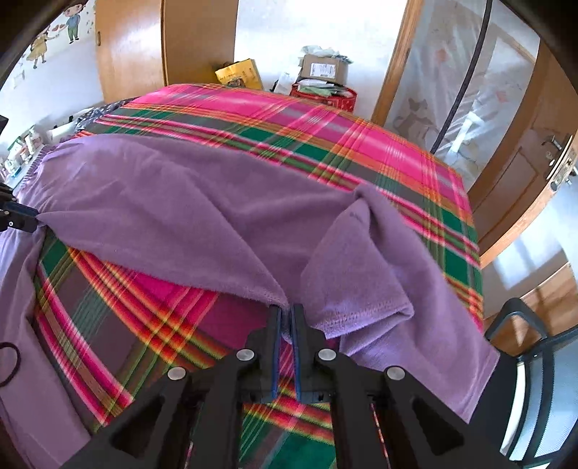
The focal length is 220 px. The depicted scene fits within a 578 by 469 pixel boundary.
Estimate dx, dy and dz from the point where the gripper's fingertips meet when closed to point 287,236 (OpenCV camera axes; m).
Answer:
(-0.001, -0.048, 0.031)

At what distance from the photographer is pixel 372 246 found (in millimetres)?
130

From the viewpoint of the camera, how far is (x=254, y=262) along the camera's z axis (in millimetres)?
131

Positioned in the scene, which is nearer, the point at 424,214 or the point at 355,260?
the point at 355,260

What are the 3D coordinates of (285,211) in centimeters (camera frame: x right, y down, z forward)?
(-0.1, -3.2, 16.6)

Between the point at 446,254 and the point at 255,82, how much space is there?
1.408 metres

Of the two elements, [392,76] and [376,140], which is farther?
[392,76]

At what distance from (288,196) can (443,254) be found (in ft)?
0.536

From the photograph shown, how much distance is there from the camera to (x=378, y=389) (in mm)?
61

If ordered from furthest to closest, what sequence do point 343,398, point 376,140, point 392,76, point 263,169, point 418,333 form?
point 392,76 → point 376,140 → point 263,169 → point 418,333 → point 343,398

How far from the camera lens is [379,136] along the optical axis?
1.028 ft

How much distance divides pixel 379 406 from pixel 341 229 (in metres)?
0.104

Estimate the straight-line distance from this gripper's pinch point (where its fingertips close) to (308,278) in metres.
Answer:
0.025

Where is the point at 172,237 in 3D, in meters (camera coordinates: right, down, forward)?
(-0.081, -0.011, 0.143)

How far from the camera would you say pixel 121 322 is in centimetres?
11.6

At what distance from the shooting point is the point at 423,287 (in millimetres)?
135

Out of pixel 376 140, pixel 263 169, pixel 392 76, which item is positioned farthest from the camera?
pixel 392 76

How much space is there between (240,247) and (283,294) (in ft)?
0.128

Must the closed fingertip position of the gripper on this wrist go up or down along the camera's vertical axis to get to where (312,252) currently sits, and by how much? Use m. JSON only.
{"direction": "up", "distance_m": 0.037}

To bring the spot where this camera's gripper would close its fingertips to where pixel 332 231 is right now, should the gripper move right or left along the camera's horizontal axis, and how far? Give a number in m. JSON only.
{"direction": "right", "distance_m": 0.028}

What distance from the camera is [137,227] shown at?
147mm

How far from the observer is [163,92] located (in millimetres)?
385

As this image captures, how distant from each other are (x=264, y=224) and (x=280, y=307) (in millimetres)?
67

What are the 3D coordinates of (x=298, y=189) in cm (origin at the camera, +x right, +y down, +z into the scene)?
(1.0, -5.5, 18.6)

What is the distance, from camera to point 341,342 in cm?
12.0

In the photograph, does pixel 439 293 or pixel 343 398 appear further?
pixel 439 293

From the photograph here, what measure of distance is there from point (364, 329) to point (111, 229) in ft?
0.674
